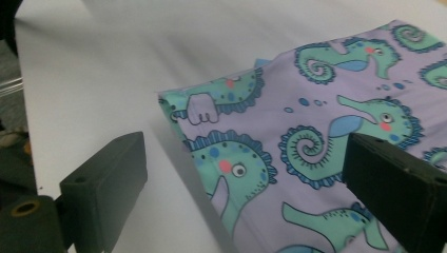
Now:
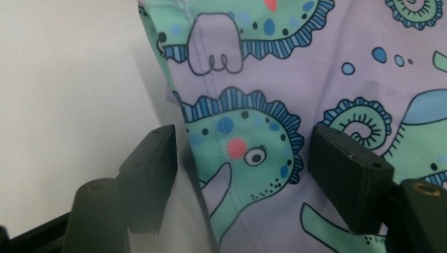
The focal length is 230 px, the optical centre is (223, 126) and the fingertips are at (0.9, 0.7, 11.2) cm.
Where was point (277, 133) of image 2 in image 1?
[249, 153]
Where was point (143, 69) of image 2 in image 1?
[160, 138]
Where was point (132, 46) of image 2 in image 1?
[150, 123]
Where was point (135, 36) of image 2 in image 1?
[151, 117]
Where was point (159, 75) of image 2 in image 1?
[172, 138]
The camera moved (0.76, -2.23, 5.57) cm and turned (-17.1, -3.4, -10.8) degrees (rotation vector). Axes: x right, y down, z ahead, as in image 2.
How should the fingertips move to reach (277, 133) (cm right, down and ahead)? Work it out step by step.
Same point in image 1: (249, 153)
Lens distortion: small
Without the rotation = (249, 153) rotated by (17.1, 3.4, 10.8) degrees = (264, 90)
Disparity in y = 90 - 133 = -43 px
Pixels from centre = 90 - 126 = -36 px
Depth = (focal length * move down - pixels from centre * move ahead) / disparity = (230 * (-2.23) - (-36) * 5.57) / (-43) = (-512.9 - (-200.52)) / (-43) = -312.38 / (-43) = 7.3 cm
Right of the camera = (x - centre x) * depth / focal length = (277 - 223) * 7.3 / 230 = 1.7 cm
Down from the camera = (y - centre y) * depth / focal length = (133 - 126) * 7.3 / 230 = 0.2 cm
Offset = (right, down, depth) - fingertips = (1.7, 0.2, 7.3) - (0.9, 0.7, 11.2) = (0.8, -0.5, -3.9) cm
If I closed now, would that point be between the fingertips? maybe
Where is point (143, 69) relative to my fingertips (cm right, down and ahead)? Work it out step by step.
Same point in image 1: (160, 138)
Lens distortion: small
Without the rotation = (160, 138) rotated by (17.1, 3.4, 10.8) degrees = (178, 58)
Disparity in x = 178 - 143 = 35 px
Pixels from centre = 178 - 223 = -45 px
Depth = (focal length * move right - pixels from centre * move ahead) / disparity = (230 * 0.76 - (-45) * 5.57) / 35 = (174.8 - (-250.65)) / 35 = 425.45 / 35 = 12.2 cm
Right of the camera = (x - centre x) * depth / focal length = (143 - 223) * 12.2 / 230 = -4.2 cm
Down from the camera = (y - centre y) * depth / focal length = (69 - 126) * 12.2 / 230 = -3.0 cm
Offset = (right, down, depth) - fingertips = (-4.2, -3.0, 12.2) - (0.9, 0.7, 11.2) = (-5.1, -3.7, 1.0) cm
If I closed now, would that point be between the fingertips? no
